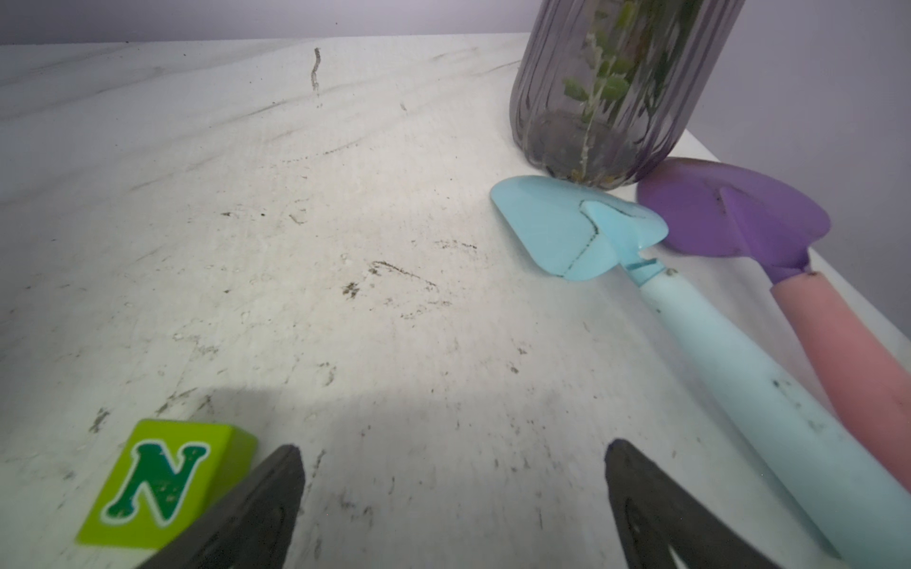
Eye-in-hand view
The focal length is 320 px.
(1) In the gripper frame, where vertically is the purple trowel near <729, 210> compared with the gripper's line of pointing? In cm, please. A rough figure will do.
Solution: up by 4
(2) Please estimate the fingertips' distance from the block near <181, 463>. In cm, please. A rough figure will do.
Solution: 8
(3) Should the end effector go left or right so it's aligned with the purple trowel near <729, 210>?
Solution: right
(4) If we only count the gripper's forward direction, how far is the purple trowel near <729, 210> from the fingertips? In cm, please. A rough figure will do.
Solution: 10
